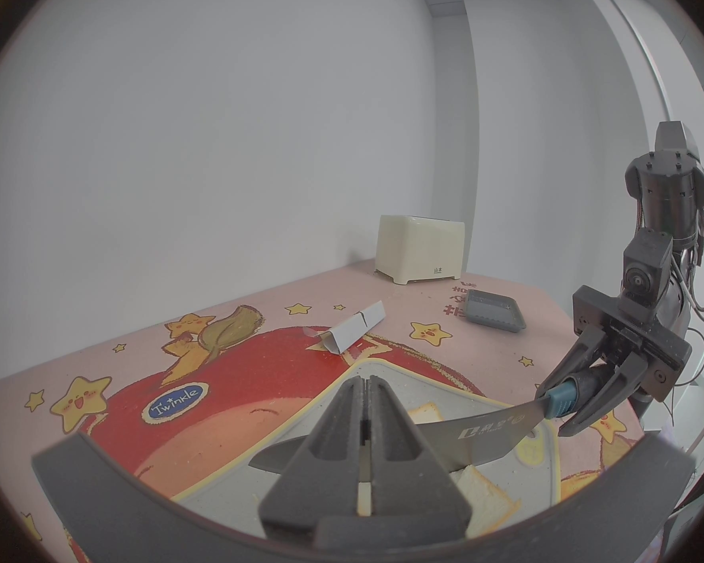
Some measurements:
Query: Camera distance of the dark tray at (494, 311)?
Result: ~0.305 m
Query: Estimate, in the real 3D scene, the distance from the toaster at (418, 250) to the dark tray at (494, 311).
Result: ~0.202 m
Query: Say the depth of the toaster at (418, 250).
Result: ~0.437 m
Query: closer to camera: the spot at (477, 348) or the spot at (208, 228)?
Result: the spot at (477, 348)
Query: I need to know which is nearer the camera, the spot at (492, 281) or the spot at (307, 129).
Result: the spot at (307, 129)
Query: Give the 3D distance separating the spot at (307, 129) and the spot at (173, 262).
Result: ~0.350 m
